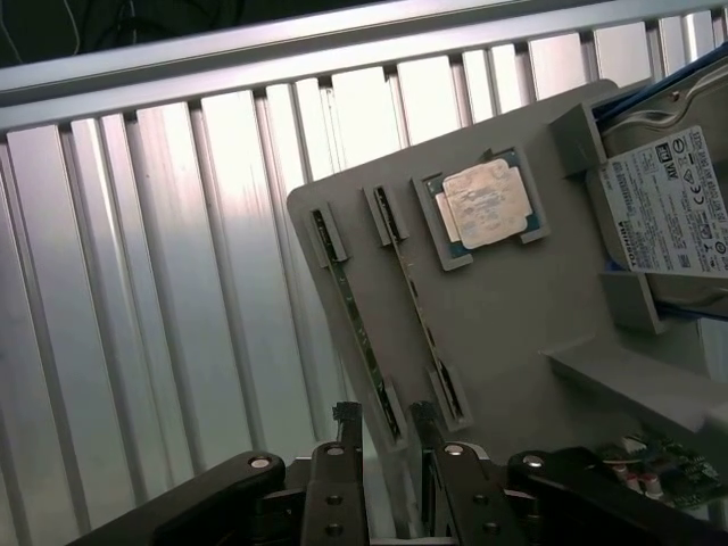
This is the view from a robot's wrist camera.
Question: What's the depth to the grey hard drive at x=671, y=205? [centimeters]
Answer: 19.5 centimeters

Question: Guess how far the square silver CPU at x=488, y=204 is from the lens. [centimeters]
Answer: 25.1 centimeters

Question: If I drew a straight line from the square silver CPU at x=488, y=204 to the grey hard drive at x=671, y=205, how long would it be? [centimeters]
Answer: 8.7 centimeters

Question: As seen in the photo, which lies farther from the camera: the spot at pixel x=251, y=47 or the spot at pixel x=711, y=272?
Answer: the spot at pixel x=251, y=47

Question: what is distance between the spot at pixel x=251, y=47 and the spot at pixel x=201, y=220
[centimeters]
Answer: 10.8 centimeters

Question: Give the range difference of the spot at pixel x=383, y=491 relative to the spot at pixel x=698, y=403. [centimeters]
Answer: 12.4 centimeters

Question: Is distance camera to the spot at pixel x=561, y=355 smaller than 35 centimeters? Yes or no?
Answer: yes

Question: I'd like the distance from the camera to the spot at pixel x=201, y=220. [centimeters]
Answer: 27.3 centimeters

